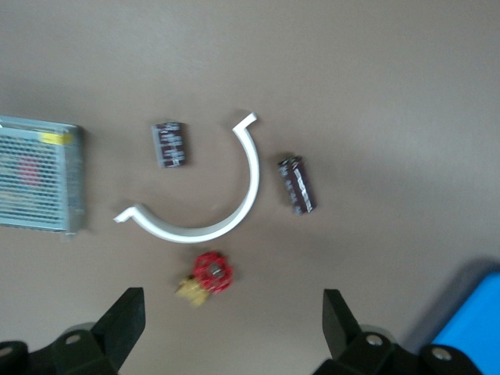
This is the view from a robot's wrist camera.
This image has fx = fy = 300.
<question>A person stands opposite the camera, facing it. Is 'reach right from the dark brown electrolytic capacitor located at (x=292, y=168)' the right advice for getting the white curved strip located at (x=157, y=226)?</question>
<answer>Yes</answer>
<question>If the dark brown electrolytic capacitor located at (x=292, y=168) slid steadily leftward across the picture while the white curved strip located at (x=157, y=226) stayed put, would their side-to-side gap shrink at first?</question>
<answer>Yes</answer>
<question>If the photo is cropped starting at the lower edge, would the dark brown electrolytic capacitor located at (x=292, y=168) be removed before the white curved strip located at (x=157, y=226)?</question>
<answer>No</answer>
